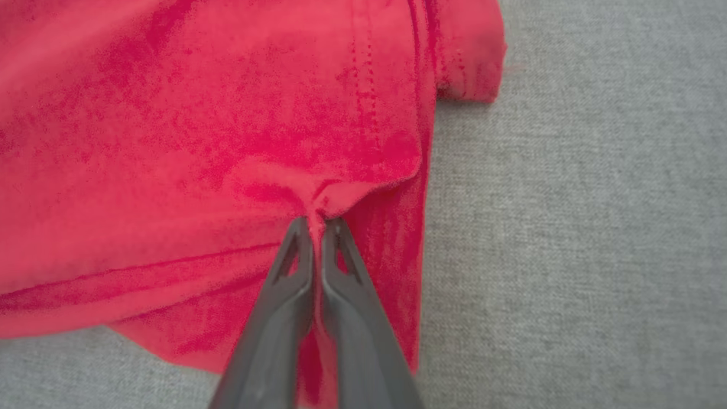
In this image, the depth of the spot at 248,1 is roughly 4.9 inches.
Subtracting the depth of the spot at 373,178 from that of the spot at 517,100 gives 0.9 inches.
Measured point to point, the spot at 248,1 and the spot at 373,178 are 2.9 inches apart.
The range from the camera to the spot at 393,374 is 2.4 inches.
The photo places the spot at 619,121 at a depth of 5.1 inches.
